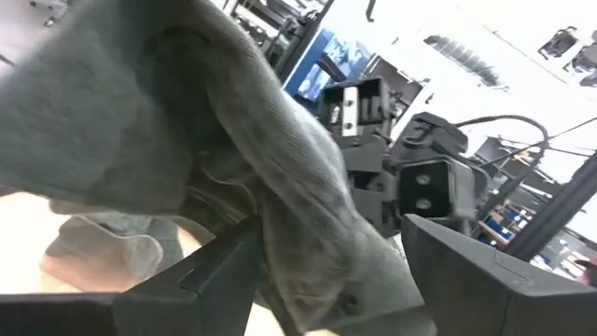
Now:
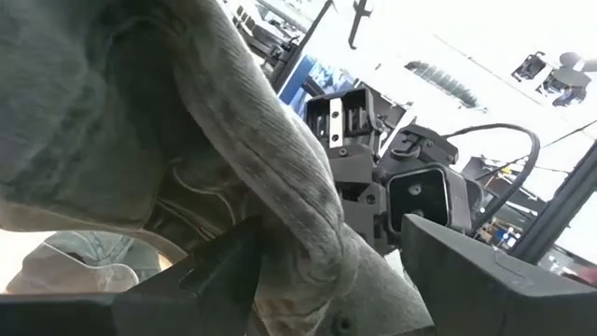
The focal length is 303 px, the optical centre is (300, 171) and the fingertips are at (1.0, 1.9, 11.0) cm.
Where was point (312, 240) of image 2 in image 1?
[327, 237]
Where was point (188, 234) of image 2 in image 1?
[213, 218]
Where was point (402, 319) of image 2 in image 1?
[401, 296]
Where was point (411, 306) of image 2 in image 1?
[410, 285]
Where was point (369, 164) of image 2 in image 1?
[381, 153]
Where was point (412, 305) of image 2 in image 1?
[411, 285]
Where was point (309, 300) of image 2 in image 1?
[323, 283]
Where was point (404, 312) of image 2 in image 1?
[403, 290]
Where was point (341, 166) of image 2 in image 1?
[354, 156]
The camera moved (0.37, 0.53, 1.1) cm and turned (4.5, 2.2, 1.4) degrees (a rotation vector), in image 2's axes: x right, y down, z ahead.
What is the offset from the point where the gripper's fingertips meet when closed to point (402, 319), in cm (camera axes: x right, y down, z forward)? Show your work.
Match in image 1: (401, 296)
Lens distortion: small
Corrected for the turn = (401, 296) rotated by (-4.5, -2.2, -1.4) degrees = (395, 321)
Parallax in x = 395 - 402 = -7 px, too small to triangulate
Estimated depth: about 11.0 cm
Right of the camera = (x - centre x) * depth / focal length = (402 - 300) * 11.0 / 303 = 3.7 cm
Down from the camera = (y - centre y) * depth / focal length = (319 - 171) * 11.0 / 303 = 5.4 cm
From the fingertips = (right, down, depth) - fingertips = (3.7, 5.4, 11.0) - (1.0, 1.9, 11.0) = (2.7, 3.5, 0.0) cm
Between the fingers? no
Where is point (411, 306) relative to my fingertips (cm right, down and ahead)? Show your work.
Match in image 1: (410, 285)
Lens distortion: small
Corrected for the turn = (410, 285) rotated by (-4.5, -2.2, -1.4) degrees = (403, 309)
Parallax in x = 403 - 411 = -8 px, too small to triangulate
Estimated depth: about 11.1 cm
Right of the camera = (x - centre x) * depth / focal length = (411 - 300) * 11.1 / 303 = 4.1 cm
Down from the camera = (y - centre y) * depth / focal length = (306 - 171) * 11.1 / 303 = 4.9 cm
From the fingertips = (right, down, depth) - fingertips = (4.1, 4.9, 11.1) - (1.0, 1.9, 11.0) = (3.1, 3.0, 0.1) cm
Between the fingers? no
